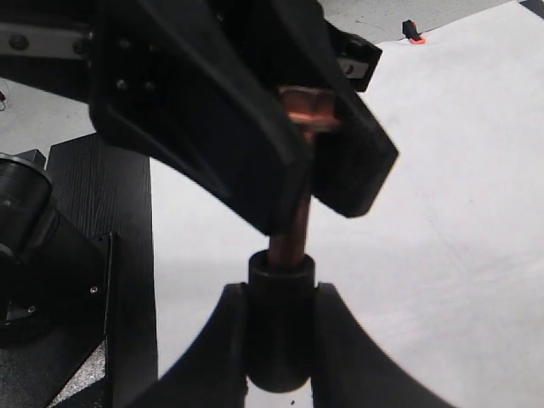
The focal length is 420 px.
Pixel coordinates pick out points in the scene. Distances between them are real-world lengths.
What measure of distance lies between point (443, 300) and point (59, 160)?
0.57 metres

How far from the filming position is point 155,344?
42.5cm

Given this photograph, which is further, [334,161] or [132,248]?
[132,248]

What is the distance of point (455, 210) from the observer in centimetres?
44.7

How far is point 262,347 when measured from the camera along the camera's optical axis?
0.10 m

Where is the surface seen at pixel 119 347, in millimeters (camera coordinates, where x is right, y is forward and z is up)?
(-160, 432, -166)

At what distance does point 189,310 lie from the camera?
44.1cm

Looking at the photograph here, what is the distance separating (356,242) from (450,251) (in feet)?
0.30

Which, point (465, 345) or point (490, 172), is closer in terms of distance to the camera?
point (465, 345)

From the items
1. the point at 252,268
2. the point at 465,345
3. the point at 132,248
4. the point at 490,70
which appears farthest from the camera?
the point at 490,70

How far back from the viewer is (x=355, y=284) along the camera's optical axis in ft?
1.38

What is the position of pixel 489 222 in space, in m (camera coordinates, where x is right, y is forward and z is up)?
(0.219, 0.431, -0.037)

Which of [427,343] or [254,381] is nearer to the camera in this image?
[254,381]

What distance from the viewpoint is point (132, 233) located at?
0.52 metres

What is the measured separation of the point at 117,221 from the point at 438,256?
0.39 m

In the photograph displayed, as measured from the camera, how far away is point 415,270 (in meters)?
0.41

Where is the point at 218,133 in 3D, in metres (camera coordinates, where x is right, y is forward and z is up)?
(-0.014, 0.099, 0.013)

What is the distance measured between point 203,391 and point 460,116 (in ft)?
1.75

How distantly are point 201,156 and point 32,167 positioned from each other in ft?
1.22

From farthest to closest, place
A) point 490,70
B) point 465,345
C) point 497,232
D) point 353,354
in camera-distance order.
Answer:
1. point 490,70
2. point 497,232
3. point 465,345
4. point 353,354

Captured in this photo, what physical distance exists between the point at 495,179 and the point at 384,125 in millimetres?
149

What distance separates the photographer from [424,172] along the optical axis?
486 millimetres

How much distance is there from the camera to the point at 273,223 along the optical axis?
0.328 feet
